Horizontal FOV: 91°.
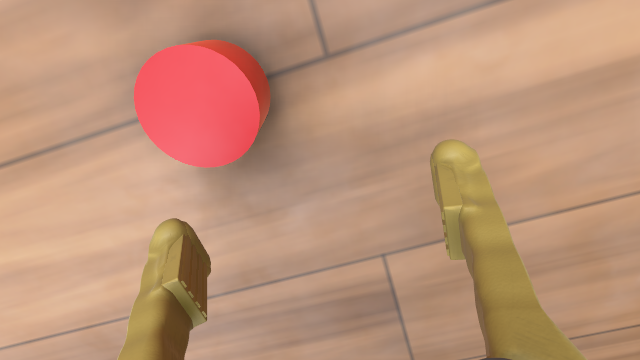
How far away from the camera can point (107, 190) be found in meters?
0.17

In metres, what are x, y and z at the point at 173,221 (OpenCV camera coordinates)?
(-0.059, 0.017, 0.127)

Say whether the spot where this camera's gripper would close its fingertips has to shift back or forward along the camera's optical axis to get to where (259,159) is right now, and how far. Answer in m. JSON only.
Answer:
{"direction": "forward", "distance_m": 0.029}

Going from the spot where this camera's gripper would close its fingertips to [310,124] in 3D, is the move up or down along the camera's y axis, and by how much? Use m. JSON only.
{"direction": "up", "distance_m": 0.039}

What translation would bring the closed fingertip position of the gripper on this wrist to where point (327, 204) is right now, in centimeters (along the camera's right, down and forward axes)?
(0.7, 0.2, 4.2)

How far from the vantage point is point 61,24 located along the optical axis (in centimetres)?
13.5

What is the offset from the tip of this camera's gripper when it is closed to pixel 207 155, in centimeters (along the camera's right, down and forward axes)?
(-4.0, -2.1, -1.5)

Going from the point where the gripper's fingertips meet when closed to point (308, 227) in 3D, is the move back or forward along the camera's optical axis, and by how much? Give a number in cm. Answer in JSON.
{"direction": "forward", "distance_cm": 4.9}

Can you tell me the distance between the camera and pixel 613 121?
15.7cm

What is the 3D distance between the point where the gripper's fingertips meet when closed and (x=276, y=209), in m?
0.05

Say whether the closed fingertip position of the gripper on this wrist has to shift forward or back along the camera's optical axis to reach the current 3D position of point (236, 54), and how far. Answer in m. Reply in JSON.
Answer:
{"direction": "back", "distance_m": 0.019}

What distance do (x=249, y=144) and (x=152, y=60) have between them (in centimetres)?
4.2

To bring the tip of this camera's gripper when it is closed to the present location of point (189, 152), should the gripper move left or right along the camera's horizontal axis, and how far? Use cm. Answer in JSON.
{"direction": "left", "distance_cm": 4.6}

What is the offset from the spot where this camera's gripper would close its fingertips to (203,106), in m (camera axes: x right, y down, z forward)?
(-0.038, -0.038, -0.024)

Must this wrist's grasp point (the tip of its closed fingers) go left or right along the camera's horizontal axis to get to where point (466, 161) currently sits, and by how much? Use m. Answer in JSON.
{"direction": "right", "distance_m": 0.055}

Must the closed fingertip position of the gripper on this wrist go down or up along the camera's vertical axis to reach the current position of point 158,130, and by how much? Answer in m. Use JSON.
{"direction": "up", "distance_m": 0.030}

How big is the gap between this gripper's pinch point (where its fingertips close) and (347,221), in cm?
5.3

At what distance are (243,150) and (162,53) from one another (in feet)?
0.14

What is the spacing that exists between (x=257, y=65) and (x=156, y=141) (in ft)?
0.16

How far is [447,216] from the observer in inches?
3.70
